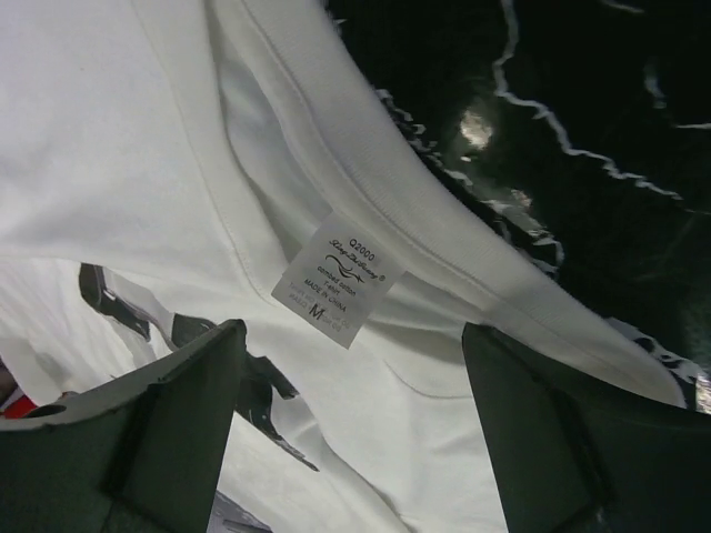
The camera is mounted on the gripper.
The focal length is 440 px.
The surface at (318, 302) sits 0.144 m from the camera.
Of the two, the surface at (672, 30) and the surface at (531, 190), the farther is the surface at (531, 190).
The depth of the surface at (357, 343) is 0.183 m.
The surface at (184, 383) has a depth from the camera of 0.098 m.
